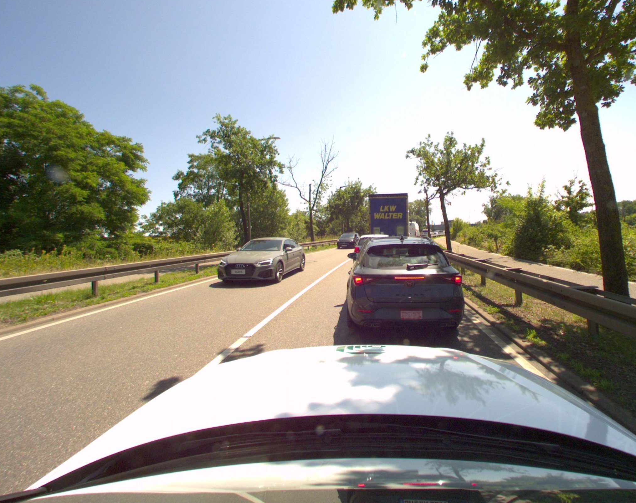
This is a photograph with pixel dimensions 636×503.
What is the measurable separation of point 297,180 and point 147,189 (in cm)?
1248

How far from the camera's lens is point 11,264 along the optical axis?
15.5m

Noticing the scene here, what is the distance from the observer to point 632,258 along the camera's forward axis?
6697 millimetres

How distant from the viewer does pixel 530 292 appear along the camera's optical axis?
4.23m

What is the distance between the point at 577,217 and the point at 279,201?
77.5 feet

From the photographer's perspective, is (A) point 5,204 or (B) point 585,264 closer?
(B) point 585,264

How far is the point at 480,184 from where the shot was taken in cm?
1233

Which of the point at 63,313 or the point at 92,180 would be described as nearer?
the point at 63,313

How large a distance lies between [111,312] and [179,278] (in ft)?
13.0

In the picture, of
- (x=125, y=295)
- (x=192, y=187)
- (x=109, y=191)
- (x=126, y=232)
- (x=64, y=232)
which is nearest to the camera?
(x=125, y=295)

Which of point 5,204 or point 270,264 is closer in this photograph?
point 270,264

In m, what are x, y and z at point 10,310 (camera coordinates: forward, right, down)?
(6.95, -5.97, 1.10)

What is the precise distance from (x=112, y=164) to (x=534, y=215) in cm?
2484

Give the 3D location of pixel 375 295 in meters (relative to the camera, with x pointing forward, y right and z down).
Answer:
(3.93, 0.77, 0.56)

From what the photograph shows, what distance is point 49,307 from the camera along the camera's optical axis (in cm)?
695

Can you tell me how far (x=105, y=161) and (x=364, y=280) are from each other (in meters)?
23.3

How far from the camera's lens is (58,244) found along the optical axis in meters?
19.0

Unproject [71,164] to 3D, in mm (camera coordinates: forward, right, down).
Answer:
(19273, -14005, -5034)

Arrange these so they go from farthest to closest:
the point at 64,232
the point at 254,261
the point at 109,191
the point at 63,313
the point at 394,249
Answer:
the point at 109,191 > the point at 64,232 > the point at 254,261 > the point at 63,313 > the point at 394,249

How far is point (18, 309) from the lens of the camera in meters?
6.97

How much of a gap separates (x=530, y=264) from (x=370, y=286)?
962cm

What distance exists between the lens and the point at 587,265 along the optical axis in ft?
27.2

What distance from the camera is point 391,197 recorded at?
19.3 metres
